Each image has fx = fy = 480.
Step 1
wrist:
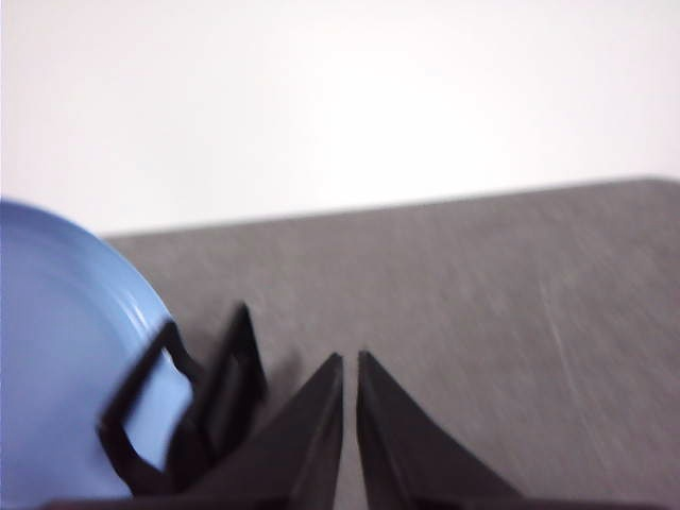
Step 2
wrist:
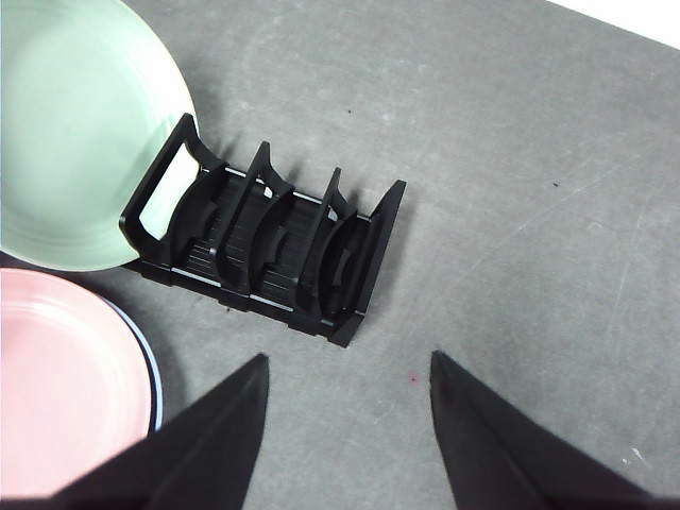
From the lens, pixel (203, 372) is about 0.36 m away.
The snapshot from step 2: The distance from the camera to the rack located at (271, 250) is 0.40 m.
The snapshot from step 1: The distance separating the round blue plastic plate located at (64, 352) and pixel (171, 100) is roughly 0.48 m.
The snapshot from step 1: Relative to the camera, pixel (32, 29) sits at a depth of 0.65 m.
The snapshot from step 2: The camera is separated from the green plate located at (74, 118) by 0.35 m.
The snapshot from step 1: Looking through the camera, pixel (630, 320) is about 0.40 m away.
